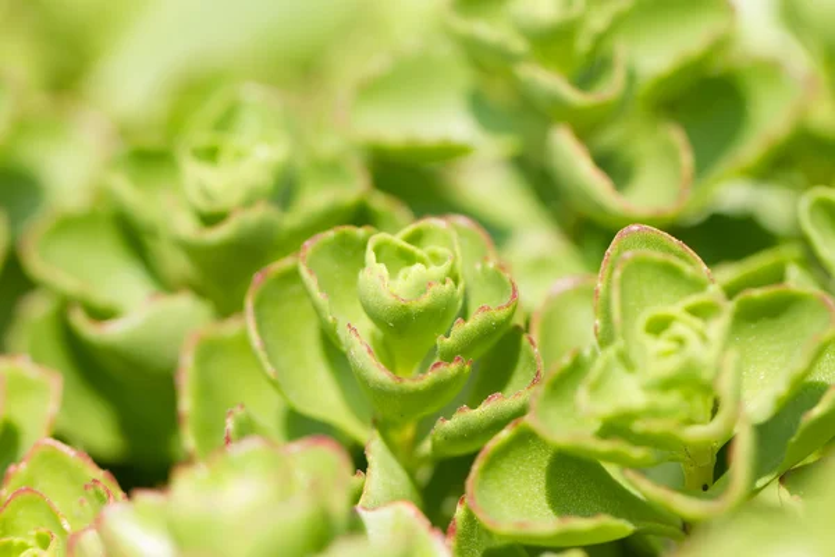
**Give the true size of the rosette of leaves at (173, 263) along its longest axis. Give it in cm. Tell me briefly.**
About 3.8 cm, I think.

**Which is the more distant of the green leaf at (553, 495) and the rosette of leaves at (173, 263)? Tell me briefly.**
The rosette of leaves sits farther back.

